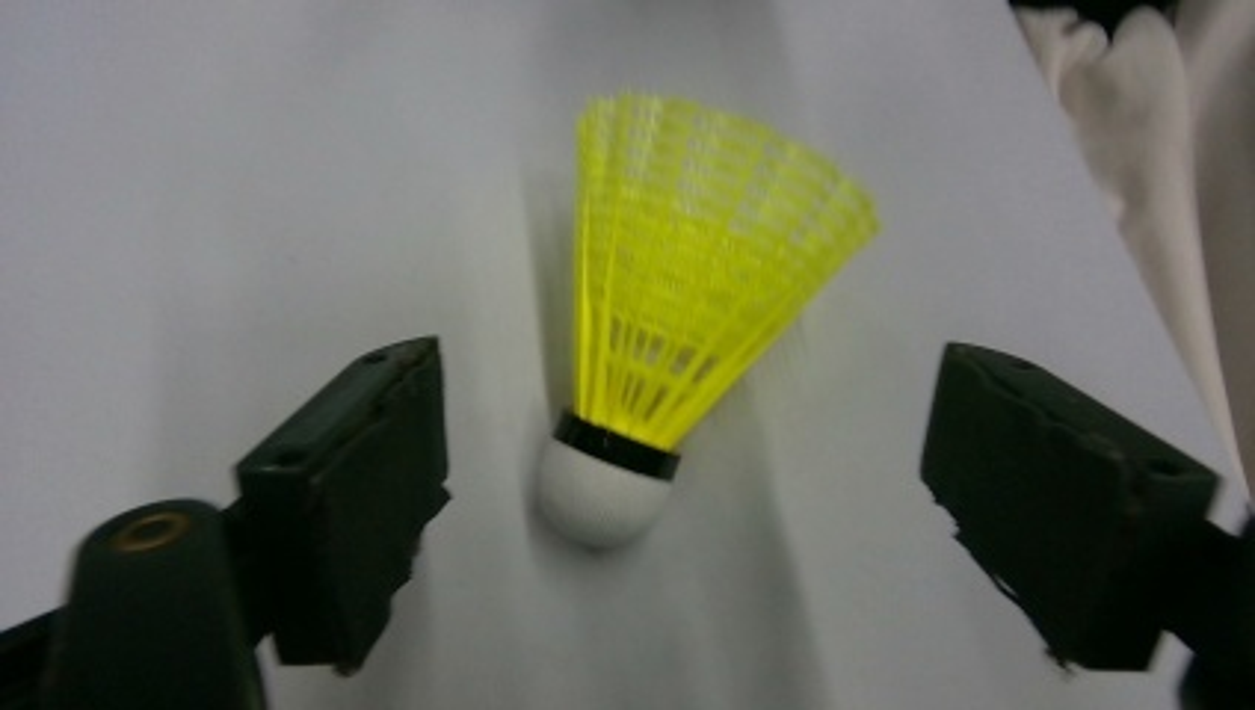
Confirm or deny: the cork is wider than 1.1cm. Answer yes or no.
=> Yes
how far is it the cork at pixel [602, 492] to the shuttlecock at pixel [697, 297]
[centimetres] Roughly is fine. Answer in a sentence.
=> The 3D distance between the cork and the shuttlecock comes to 4cm.
I'd like the distance from the camera to the shuttlecock. [centimetres] Roughly is fine. Answer in a sentence.
=> Relative to the camera, the shuttlecock sits at a depth of 12cm.
